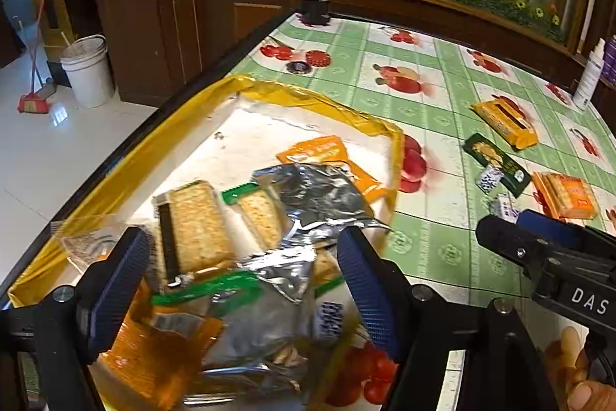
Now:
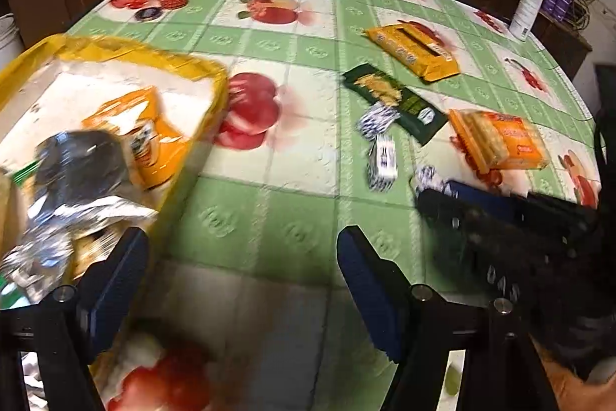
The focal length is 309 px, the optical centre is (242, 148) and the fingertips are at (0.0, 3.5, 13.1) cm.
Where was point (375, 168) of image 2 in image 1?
[500, 216]
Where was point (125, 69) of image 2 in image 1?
[308, 116]
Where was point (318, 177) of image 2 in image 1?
[457, 215]
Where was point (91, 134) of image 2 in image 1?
[321, 167]
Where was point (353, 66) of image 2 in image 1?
[469, 135]
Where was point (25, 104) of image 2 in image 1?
[208, 131]
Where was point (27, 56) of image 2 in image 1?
[216, 89]
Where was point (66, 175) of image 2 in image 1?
[319, 197]
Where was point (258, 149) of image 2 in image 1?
[417, 193]
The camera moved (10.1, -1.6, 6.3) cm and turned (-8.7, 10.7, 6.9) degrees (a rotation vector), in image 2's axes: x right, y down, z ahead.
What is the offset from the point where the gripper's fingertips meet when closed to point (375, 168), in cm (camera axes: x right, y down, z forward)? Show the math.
Same point in image 1: (500, 216)
Lens distortion: too large to triangulate
Estimated depth ≈ 18.7 cm
Right of the camera ≈ 8.7 cm
Down from the camera ≈ 1.3 cm
Offset = (right, down, depth) - fingertips = (8.7, 1.3, 18.7) - (0.0, 3.5, 13.1) = (8.7, -2.2, 5.6) cm
Between the fingers? no
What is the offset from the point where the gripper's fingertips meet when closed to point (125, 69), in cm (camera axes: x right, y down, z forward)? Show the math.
Same point in image 1: (308, 116)
Lens distortion: too large to triangulate
Estimated depth ≈ 23.8 cm
Right of the camera ≈ -9.7 cm
Down from the camera ≈ -6.6 cm
Offset = (right, down, depth) - fingertips = (-9.7, -6.6, 23.8) - (0.0, 3.5, 13.1) = (-9.7, -10.1, 10.7) cm
Between the fingers? no
